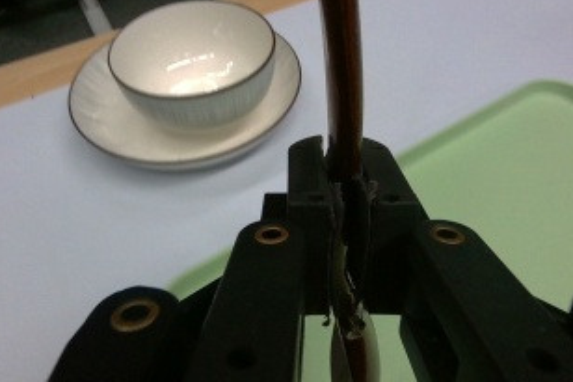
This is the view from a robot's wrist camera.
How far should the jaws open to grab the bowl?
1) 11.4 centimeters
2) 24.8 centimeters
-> 1) 11.4 centimeters
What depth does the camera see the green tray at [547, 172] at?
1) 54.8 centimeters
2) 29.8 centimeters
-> 2) 29.8 centimeters
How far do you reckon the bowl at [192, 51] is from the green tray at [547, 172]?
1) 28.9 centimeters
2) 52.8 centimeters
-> 1) 28.9 centimeters
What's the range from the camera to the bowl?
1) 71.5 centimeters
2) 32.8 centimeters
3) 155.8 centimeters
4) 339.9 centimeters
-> 2) 32.8 centimeters
